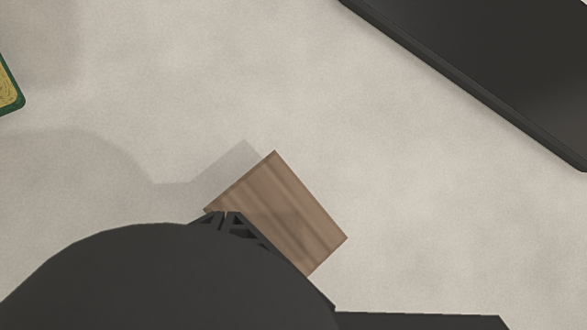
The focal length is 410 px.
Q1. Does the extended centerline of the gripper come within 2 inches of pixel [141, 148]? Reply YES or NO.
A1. YES

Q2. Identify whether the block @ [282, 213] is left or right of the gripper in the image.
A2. right

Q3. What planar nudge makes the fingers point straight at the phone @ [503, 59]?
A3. 4.4 inches right, 1.7 inches up

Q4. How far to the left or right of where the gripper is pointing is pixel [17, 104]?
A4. 2.8 inches left

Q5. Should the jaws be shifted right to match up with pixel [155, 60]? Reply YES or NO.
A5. NO

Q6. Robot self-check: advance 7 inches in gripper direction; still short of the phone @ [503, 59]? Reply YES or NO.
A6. NO

